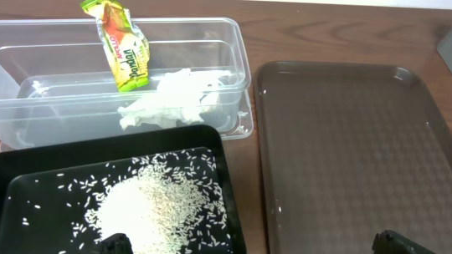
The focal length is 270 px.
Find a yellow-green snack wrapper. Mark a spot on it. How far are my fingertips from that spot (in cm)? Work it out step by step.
Where the fingertips would meet: at (249, 246), depth ~ 9.5 cm
Yellow-green snack wrapper: at (125, 44), depth ~ 36.4 cm
Forward = object depth - fingertip depth = 36.4 - 9.5 = 26.9 cm
Right of the fingertips ~ -16.9 cm
Down from the fingertips ~ -17.6 cm
Total distance = sqrt(forward**2 + right**2 + down**2) = sqrt(26.9**2 + (-16.9)**2 + (-17.6)**2) = 36.3 cm
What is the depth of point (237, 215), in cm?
30.4
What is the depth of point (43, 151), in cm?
31.5
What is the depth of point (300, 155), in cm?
38.8
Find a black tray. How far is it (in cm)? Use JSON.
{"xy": [17, 171], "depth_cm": 32.7}
